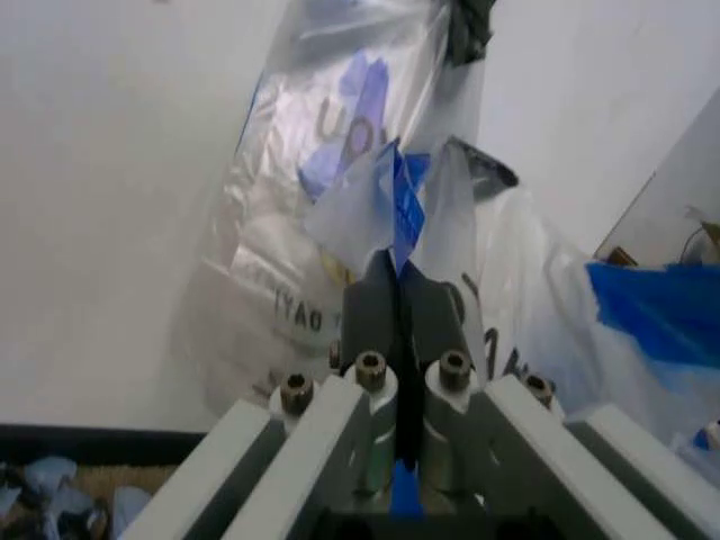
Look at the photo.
Question: In terms of depth, which comes first from the camera: pixel (536, 410) or pixel (321, 282)?
A: pixel (321, 282)
B: pixel (536, 410)
Answer: B: pixel (536, 410)

Question: How far from pixel (381, 109) is pixel (321, 282)?
A: 3.8 cm
B: 7.2 cm
C: 13.6 cm
Answer: C: 13.6 cm

Question: What depth does the camera see pixel (381, 109) at?
A: 34.2 cm
B: 123.6 cm
C: 65.1 cm
Answer: A: 34.2 cm

Question: How far into the scene is pixel (315, 158), counting from the camera?
A: 70.2 cm
B: 34.4 cm
C: 49.1 cm
Answer: B: 34.4 cm

Question: What's the distance from my viewpoint to pixel (217, 82)?
A: 31.9 cm
B: 15.1 cm
C: 22.0 cm
Answer: A: 31.9 cm

Question: 10 cm: is pixel (342, 24) farther than that from the camera?
A: No
B: Yes
Answer: B: Yes

